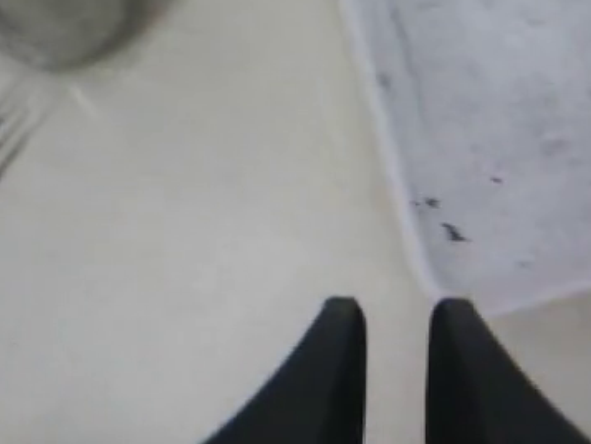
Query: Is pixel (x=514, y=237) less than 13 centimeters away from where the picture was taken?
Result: No.
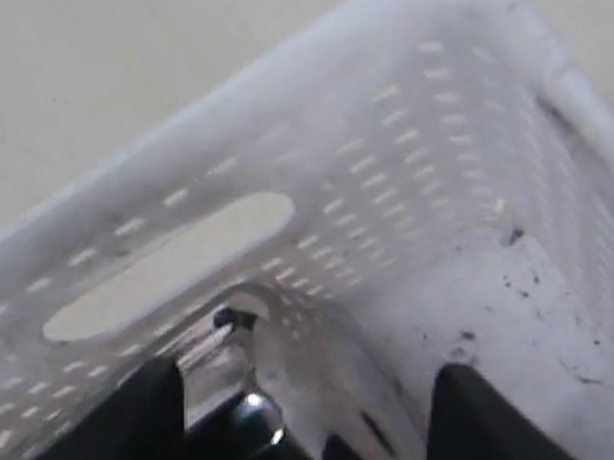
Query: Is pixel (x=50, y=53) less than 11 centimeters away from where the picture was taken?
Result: No.
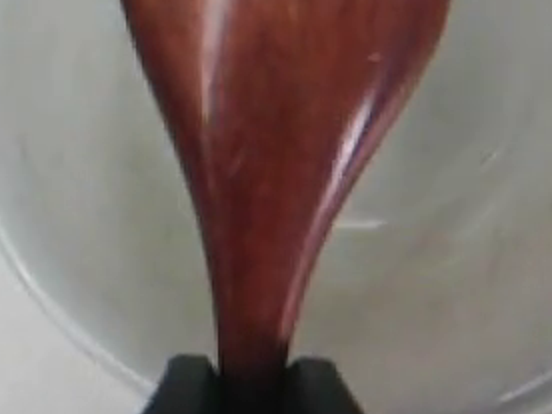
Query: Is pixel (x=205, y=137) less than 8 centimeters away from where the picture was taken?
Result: No.
